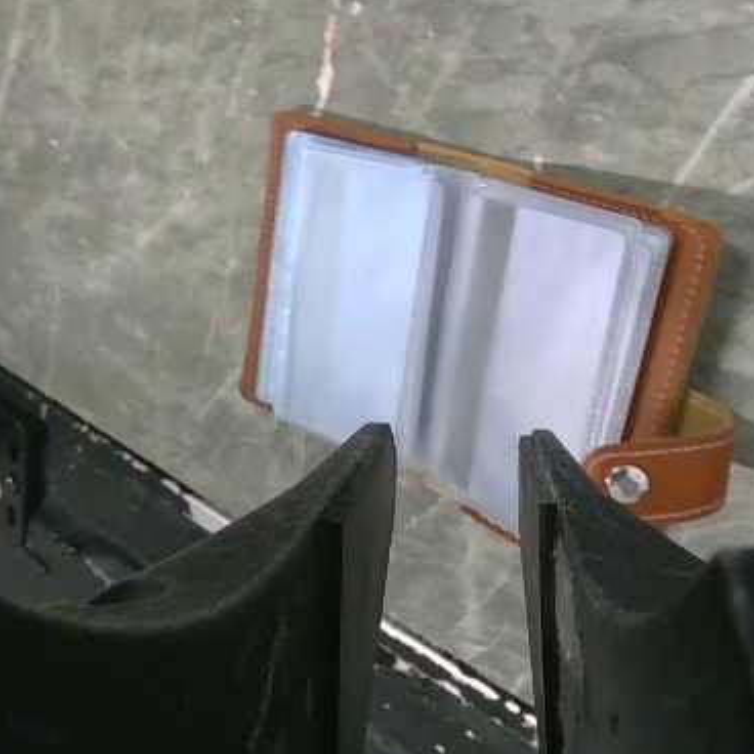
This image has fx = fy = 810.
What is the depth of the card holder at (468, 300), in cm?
23.7
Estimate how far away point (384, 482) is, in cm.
13.0
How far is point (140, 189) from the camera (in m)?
0.319
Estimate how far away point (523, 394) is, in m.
0.220
